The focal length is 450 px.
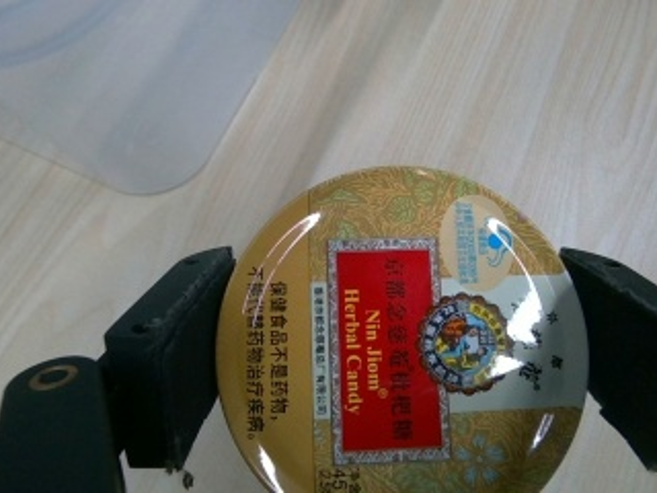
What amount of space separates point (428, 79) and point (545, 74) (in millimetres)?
55

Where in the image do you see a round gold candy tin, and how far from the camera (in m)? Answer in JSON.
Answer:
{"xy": [399, 331], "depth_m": 0.074}

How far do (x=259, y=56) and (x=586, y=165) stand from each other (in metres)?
0.15

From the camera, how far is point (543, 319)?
74 millimetres

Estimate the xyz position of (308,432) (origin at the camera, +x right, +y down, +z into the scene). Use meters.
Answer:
(-0.003, 0.030, 0.072)

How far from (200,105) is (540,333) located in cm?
17.1

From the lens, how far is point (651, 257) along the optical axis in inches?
7.00

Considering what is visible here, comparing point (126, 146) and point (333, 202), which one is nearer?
point (333, 202)

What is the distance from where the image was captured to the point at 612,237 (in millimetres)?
180

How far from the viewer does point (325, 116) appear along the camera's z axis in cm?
19.8

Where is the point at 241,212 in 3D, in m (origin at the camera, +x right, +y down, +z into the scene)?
(-0.036, -0.014, 0.187)

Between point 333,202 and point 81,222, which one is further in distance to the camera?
point 81,222

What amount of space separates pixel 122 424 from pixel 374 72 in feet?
0.59

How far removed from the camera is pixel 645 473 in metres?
0.16

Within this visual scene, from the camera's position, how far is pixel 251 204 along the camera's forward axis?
0.617 feet

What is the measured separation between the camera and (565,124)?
194 mm

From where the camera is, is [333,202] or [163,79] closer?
[333,202]

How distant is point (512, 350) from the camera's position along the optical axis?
0.07 m
